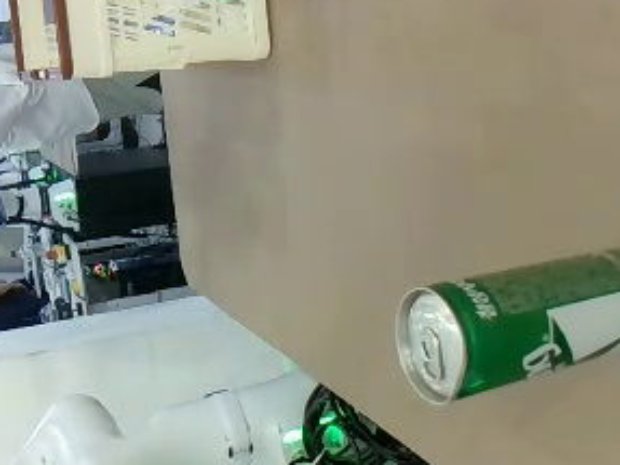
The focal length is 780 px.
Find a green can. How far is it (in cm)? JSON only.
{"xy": [530, 323], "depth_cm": 32.0}
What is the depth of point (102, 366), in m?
2.04
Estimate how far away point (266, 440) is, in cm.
102.7
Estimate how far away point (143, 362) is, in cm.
208.0
